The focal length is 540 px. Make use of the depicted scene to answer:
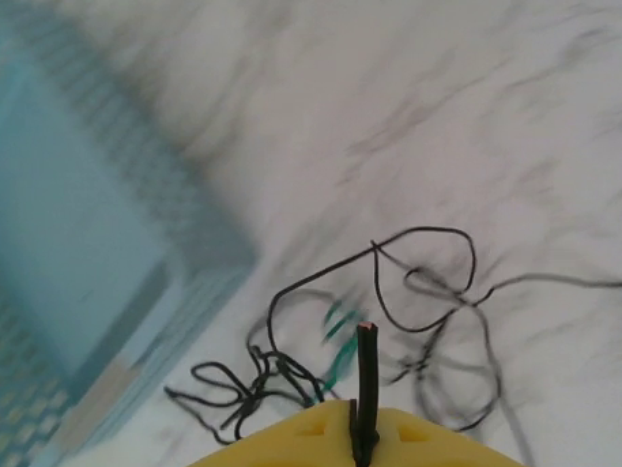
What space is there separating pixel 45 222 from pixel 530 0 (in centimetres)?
38.1

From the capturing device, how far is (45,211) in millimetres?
439

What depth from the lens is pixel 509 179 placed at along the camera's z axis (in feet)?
0.873

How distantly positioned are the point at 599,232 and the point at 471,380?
0.100 m

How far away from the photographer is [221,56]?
35.6 cm

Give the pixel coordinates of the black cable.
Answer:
(366,366)

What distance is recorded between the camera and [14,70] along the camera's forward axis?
44.0 cm

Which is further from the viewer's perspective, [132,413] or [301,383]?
[132,413]

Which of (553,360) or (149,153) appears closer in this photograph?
(553,360)

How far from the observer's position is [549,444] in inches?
10.21

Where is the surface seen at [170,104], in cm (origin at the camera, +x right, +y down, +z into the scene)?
(-9.6, -8.9, 37.8)

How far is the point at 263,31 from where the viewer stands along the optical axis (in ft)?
1.112

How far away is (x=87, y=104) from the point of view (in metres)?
0.333

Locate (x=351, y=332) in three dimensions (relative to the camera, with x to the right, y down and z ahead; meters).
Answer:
(0.024, 0.058, 0.313)

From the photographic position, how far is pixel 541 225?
0.259m

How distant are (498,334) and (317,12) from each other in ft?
0.694

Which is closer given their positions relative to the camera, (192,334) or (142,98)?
(192,334)

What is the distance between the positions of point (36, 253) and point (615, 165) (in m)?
0.418
